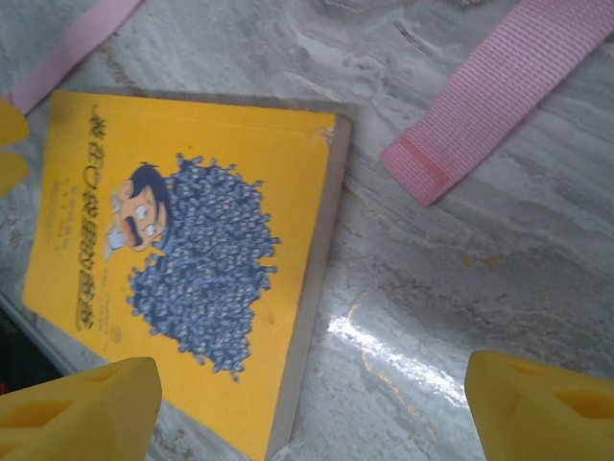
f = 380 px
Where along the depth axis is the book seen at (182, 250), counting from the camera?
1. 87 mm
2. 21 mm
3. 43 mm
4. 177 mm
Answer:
4
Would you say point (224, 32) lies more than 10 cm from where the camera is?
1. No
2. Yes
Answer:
2
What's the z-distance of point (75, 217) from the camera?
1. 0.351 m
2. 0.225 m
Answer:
2
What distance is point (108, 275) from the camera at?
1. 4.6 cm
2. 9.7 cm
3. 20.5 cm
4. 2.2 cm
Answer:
3
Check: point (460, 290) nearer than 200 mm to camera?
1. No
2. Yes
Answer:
2
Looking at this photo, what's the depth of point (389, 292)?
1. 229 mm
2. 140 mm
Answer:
2
